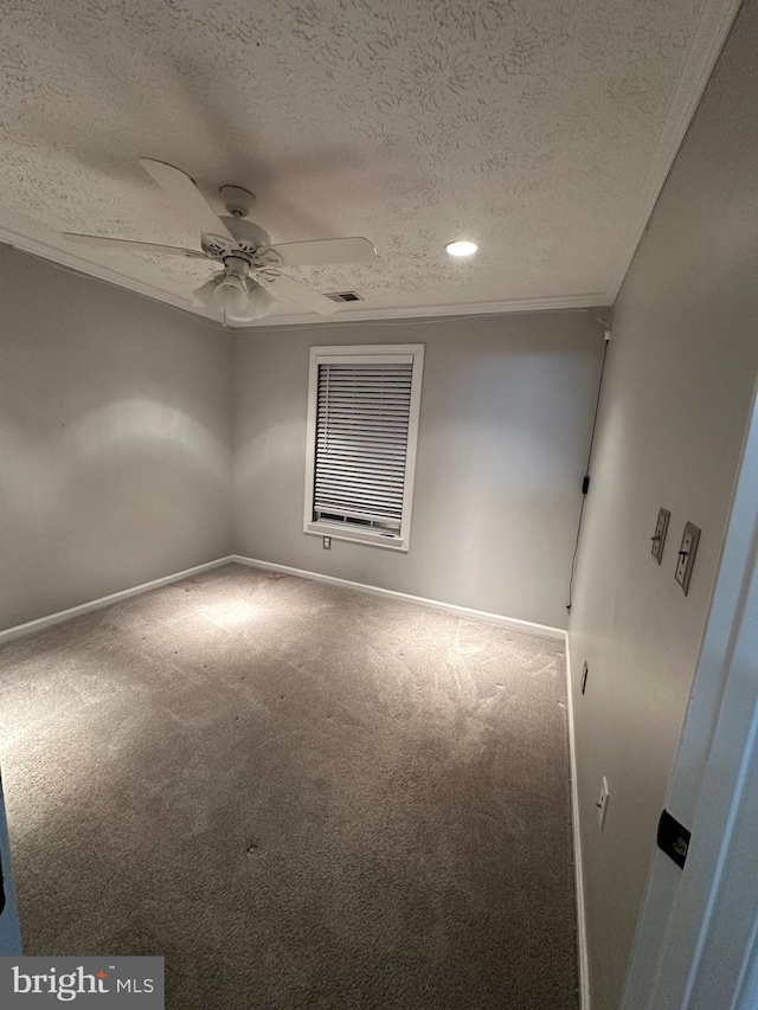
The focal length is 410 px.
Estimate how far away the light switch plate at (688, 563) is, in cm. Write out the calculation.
Edges: (693, 524), (679, 587)
Actual size ≈ 12.4 cm
Apparent size = √((693 - 679)² + (587 - 524)²) = 65 px
Distance from the camera = focal length × actual size / apparent size = 410 × 12.4 / 65 = 78.2 cm
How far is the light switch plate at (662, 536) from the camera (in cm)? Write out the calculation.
Edges: (664, 508), (654, 560)
Actual size ≈ 12.9 cm
Apparent size = √((664 - 654)² + (560 - 508)²) = 53 px
Distance from the camera = focal length × actual size / apparent size = 410 × 12.9 / 53 = 99.8 cm
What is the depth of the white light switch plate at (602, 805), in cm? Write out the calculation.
Edges: (606, 777), (599, 828)
Actual size ≈ 15.3 cm
Apparent size = √((606 - 599)² + (828 - 777)²) = 51 px
Distance from the camera = focal length × actual size / apparent size = 410 × 15.3 / 51 = 123.0 cm
